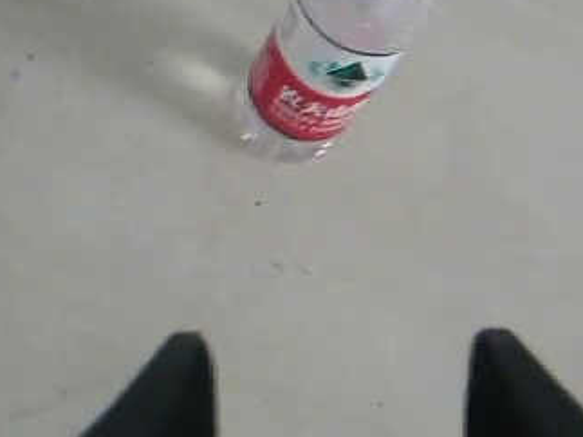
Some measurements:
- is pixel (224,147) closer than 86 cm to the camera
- yes
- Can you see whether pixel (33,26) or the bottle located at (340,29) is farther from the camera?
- The farther one is pixel (33,26).
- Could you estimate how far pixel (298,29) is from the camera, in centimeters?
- 42.2 cm from the camera.
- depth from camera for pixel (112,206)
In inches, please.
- About 18.9 in.
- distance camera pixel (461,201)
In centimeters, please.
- I'd say 55.0 cm.
